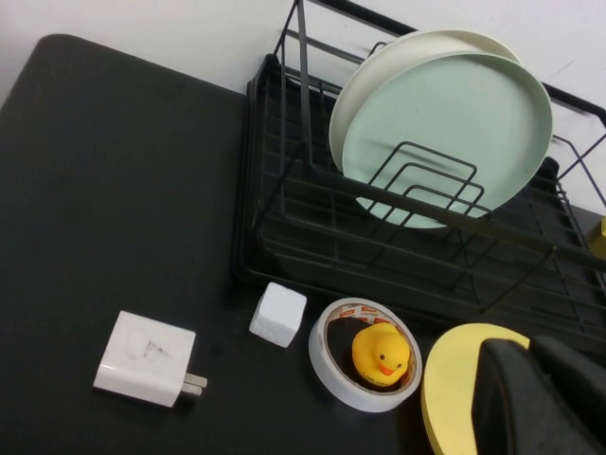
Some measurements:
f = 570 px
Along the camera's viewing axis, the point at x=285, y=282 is 477 millimeters out.
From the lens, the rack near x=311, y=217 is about 544 millimeters away.
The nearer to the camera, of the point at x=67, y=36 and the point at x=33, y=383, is the point at x=33, y=383.
